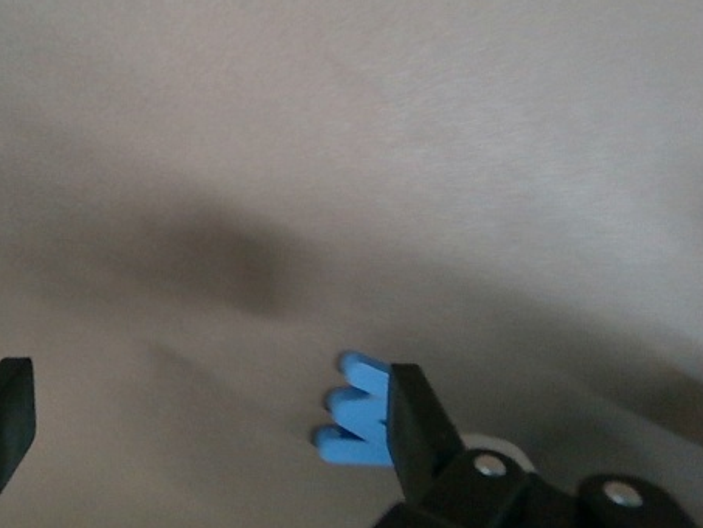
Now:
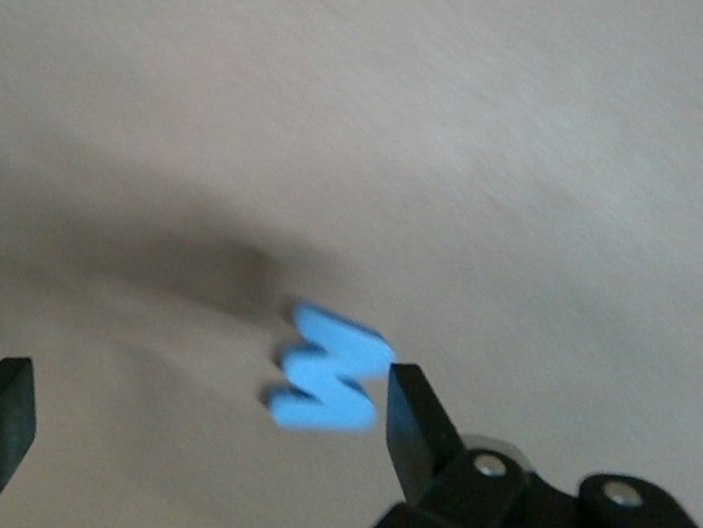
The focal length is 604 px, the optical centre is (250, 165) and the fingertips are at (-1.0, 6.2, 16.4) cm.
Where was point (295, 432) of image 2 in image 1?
[341, 466]
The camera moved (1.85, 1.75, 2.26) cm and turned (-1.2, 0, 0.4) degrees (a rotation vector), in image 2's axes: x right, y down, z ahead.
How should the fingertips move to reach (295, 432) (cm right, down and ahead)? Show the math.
Same point in image 1: (341, 466)
Lens distortion: small
With the camera's turn undone = (341, 466) rotated by (1.2, 0, -0.4) degrees = (342, 450)
Shift in x = 342 - 295 = 47 px
Pixels from centre = 342 - 250 = 92 px
Depth = (focal length * move right - pixels from centre * move ahead) / shift = (604 * 1.85 - 92 * 2.26) / 47 = (1117.4 - 207.92) / 47 = 909.48 / 47 = 19.4 cm
Right of the camera = (x - centre x) * depth / focal length = (295 - 250) * 19.4 / 604 = 1.4 cm
Down from the camera = (y - centre y) * depth / focal length = (432 - 165) * 19.4 / 604 = 8.6 cm
From the fingertips = (right, down, depth) - fingertips = (1.4, 8.6, 19.4) - (-1.0, 6.2, 16.4) = (2.4, 2.4, 3.0) cm
Between the fingers? no
